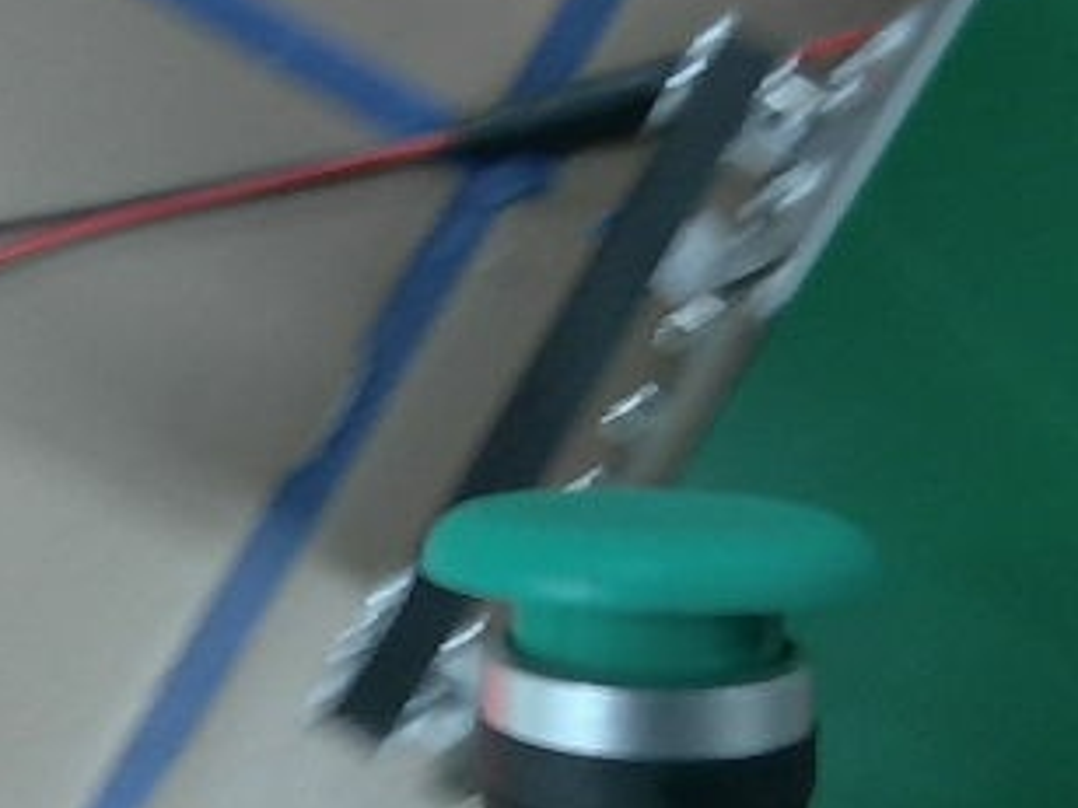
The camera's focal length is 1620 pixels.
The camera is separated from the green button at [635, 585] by 126 millimeters.
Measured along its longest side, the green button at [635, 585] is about 34 millimeters.
